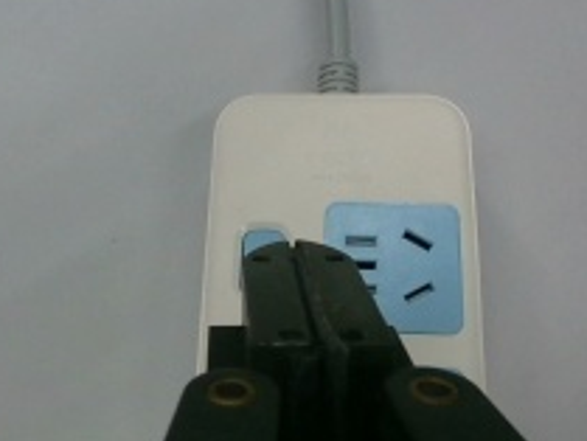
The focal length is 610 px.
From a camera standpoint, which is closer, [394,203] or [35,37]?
[394,203]

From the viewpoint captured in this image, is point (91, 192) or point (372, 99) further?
point (91, 192)

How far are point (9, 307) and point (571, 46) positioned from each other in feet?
0.672

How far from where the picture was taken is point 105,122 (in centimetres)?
20.8

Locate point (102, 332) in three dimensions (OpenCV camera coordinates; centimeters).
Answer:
(-5.9, 3.5, 18.3)

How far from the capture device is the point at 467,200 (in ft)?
0.536

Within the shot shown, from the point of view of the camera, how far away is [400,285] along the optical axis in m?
0.156

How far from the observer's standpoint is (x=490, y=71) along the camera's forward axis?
8.38 inches

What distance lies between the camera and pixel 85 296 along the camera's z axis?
0.613 ft

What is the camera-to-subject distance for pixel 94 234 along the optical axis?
7.62 inches

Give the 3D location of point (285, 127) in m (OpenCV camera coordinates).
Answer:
(-0.003, -0.026, 0.171)

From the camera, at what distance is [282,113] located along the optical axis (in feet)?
0.567

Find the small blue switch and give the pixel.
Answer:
(259, 240)

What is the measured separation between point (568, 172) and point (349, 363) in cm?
14.8

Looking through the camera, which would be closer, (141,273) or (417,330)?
(417,330)

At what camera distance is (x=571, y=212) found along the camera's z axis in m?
0.195

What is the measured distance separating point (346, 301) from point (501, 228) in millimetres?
115

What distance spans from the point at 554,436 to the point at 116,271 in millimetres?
137
